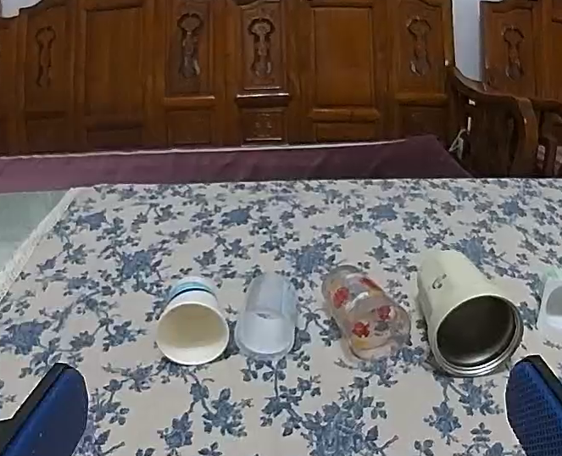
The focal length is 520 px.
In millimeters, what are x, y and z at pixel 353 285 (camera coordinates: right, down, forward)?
(73, 59, 527)

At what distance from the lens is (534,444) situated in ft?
0.314

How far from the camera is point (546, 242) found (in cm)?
71.5

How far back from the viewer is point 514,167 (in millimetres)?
1062

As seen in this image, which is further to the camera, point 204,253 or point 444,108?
point 444,108

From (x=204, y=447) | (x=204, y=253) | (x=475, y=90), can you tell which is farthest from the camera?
(x=475, y=90)

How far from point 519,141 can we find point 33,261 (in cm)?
96.7

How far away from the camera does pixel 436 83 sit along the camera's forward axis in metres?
1.526

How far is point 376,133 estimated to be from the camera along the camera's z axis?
155.8 centimetres

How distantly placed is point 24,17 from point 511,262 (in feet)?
5.293

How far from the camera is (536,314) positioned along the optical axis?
0.557 m

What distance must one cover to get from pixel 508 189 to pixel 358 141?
693 mm

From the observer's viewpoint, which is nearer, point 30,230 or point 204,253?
point 204,253

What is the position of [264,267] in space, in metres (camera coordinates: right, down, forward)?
(-0.021, 0.051, 0.675)

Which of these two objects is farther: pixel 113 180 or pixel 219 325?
pixel 113 180

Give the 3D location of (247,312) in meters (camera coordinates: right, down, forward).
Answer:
(-0.033, 0.082, 0.505)

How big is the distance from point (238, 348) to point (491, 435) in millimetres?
263

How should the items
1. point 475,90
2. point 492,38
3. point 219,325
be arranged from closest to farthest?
point 219,325
point 475,90
point 492,38

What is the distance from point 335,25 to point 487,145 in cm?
60.5

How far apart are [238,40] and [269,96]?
7.82 inches

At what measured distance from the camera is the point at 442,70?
4.981 ft

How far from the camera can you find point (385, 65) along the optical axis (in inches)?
59.80

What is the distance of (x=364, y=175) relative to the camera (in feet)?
4.260
